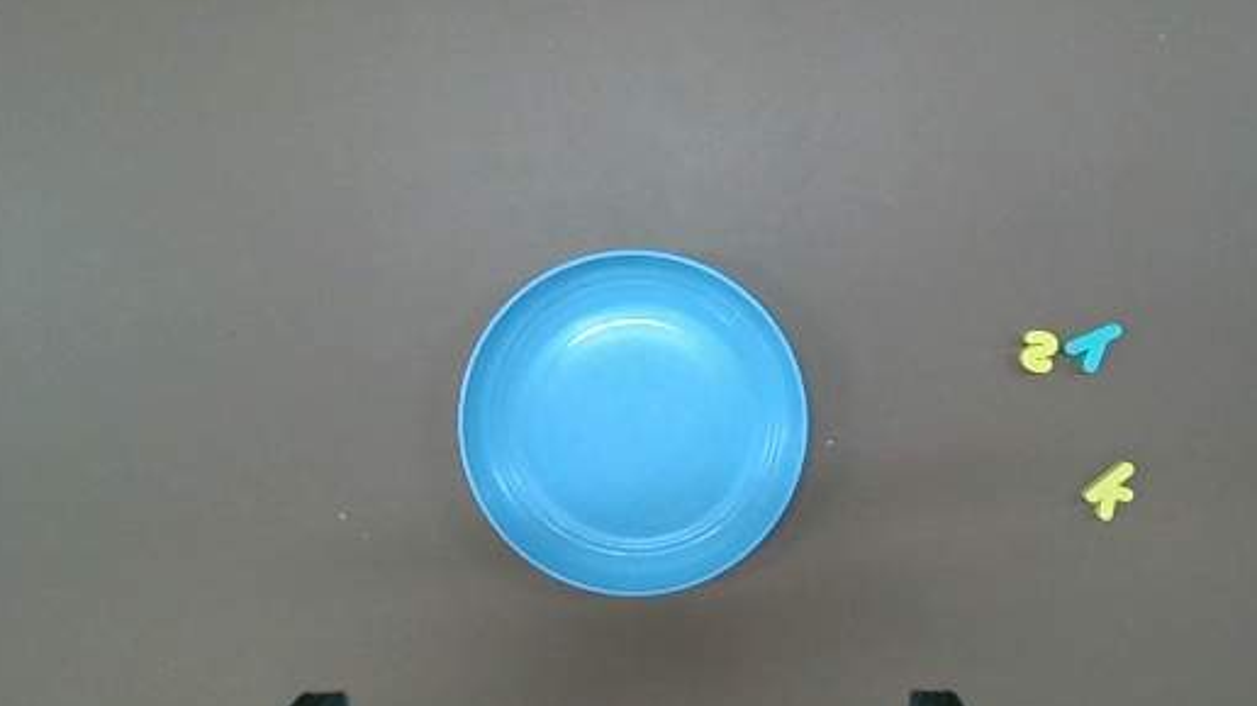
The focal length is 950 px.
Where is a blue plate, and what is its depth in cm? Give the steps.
Pixel: (632, 412)
Endpoints: (478, 500), (788, 346)
Apparent size = sqrt((788 - 478)**2 + (500 - 346)**2) = 346 px
Physical size ~ 19.7 cm
Depth = focal length * physical size / apparent size = 950 * 19.7 / 346 = 54.1 cm
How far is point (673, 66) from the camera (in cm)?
54.6
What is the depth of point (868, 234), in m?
0.55
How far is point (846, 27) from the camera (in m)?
0.55
